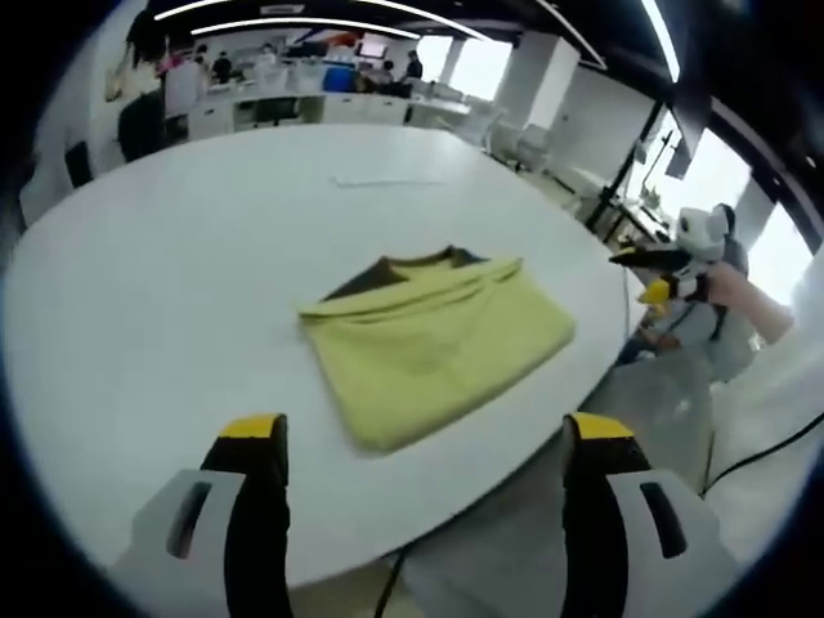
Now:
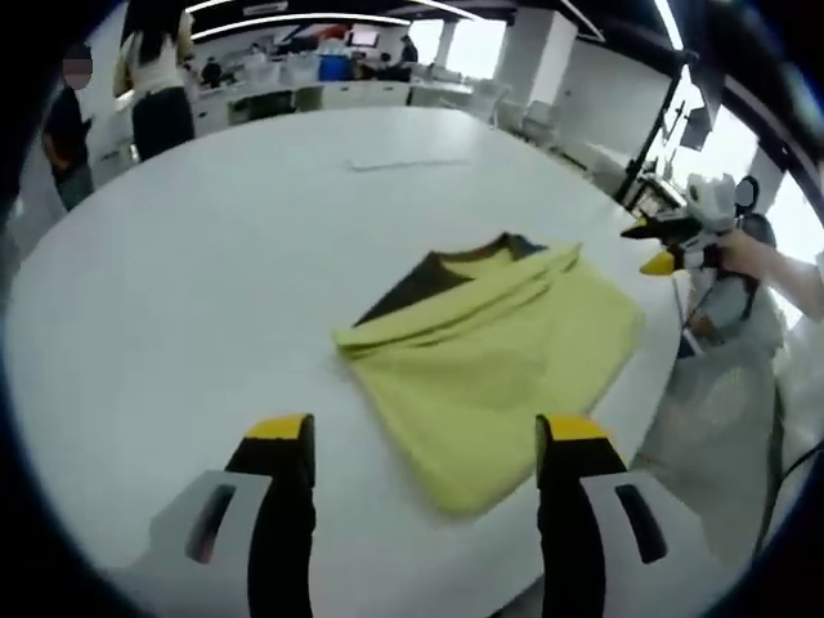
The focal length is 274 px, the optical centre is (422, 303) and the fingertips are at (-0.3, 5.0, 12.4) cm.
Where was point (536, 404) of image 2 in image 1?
[443, 377]
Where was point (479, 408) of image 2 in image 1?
[395, 371]
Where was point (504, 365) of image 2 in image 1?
[422, 344]
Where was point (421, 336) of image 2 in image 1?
[361, 315]
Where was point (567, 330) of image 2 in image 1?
[486, 326]
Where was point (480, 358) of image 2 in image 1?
[404, 337]
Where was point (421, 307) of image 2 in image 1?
[366, 295]
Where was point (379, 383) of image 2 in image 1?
[324, 344]
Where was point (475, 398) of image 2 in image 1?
[394, 365]
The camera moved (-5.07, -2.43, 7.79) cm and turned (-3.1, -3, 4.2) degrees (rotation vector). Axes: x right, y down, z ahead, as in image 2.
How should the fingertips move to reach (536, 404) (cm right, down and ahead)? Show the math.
Match in image 1: (443, 377)
Lens distortion: too large to triangulate
Depth ≈ 19.9 cm
Right of the camera ≈ 9.3 cm
Down from the camera ≈ 8.3 cm
Offset = (right, down, depth) - fingertips = (9.3, 8.3, 19.9) - (-0.3, 5.0, 12.4) = (9.6, 3.3, 7.5) cm
Between the fingers? no
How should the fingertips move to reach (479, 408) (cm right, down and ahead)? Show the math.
Match in image 1: (395, 371)
Lens distortion: too large to triangulate
Depth ≈ 19.1 cm
Right of the camera ≈ 4.2 cm
Down from the camera ≈ 7.9 cm
Offset = (right, down, depth) - fingertips = (4.2, 7.9, 19.1) - (-0.3, 5.0, 12.4) = (4.5, 2.9, 6.7) cm
Between the fingers? no
